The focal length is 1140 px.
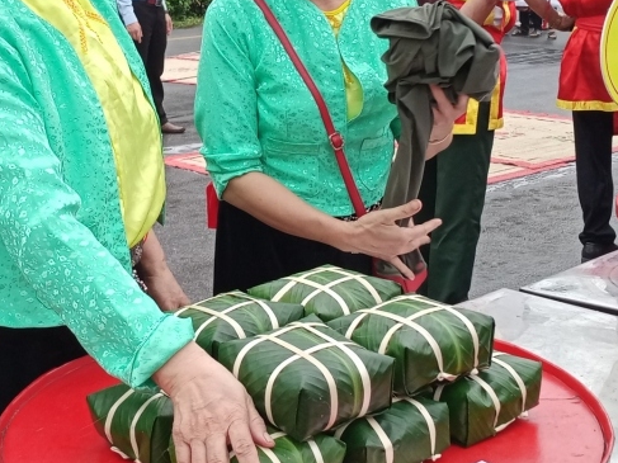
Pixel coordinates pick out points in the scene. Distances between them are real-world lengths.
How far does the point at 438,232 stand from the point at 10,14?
2821mm

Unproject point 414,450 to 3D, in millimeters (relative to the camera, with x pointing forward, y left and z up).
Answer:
(1429, -127, -268)

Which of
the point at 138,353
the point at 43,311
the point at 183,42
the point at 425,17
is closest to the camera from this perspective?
the point at 138,353

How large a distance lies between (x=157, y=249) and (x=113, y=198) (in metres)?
0.41

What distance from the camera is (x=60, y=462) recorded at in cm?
150

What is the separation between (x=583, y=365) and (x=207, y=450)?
1023 millimetres

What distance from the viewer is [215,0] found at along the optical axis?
7.64ft

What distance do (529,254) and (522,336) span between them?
3.39 m

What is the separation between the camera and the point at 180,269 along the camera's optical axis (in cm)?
539

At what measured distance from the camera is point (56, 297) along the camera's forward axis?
1.40 metres

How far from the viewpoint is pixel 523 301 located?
2498mm

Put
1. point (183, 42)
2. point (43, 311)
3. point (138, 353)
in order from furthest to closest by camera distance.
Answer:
1. point (183, 42)
2. point (43, 311)
3. point (138, 353)

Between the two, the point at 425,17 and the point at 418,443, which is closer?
the point at 418,443

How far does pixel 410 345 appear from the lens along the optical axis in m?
1.47

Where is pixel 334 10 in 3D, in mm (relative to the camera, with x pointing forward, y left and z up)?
(2369, -51, 459)

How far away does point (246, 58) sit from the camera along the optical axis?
90.2 inches

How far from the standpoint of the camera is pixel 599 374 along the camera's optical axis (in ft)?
6.87

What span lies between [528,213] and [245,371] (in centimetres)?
511

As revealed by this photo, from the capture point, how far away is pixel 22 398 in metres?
1.66

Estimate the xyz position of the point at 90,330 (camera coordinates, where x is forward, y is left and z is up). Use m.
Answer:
(1.39, 0.27, -0.12)

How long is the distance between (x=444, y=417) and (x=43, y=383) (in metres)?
0.61

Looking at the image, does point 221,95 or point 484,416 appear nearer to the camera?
point 484,416
